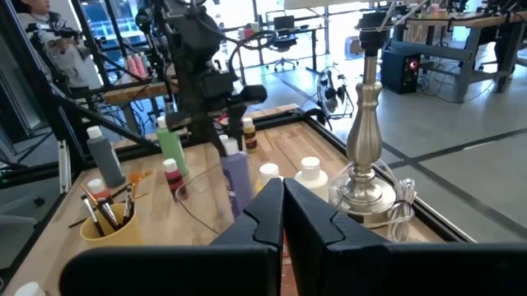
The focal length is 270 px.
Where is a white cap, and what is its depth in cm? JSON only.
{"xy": [310, 161], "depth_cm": 38.4}
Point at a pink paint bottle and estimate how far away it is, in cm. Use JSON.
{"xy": [173, 173], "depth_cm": 58.6}
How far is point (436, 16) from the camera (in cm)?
271.6
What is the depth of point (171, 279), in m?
0.035
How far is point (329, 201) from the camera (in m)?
0.516
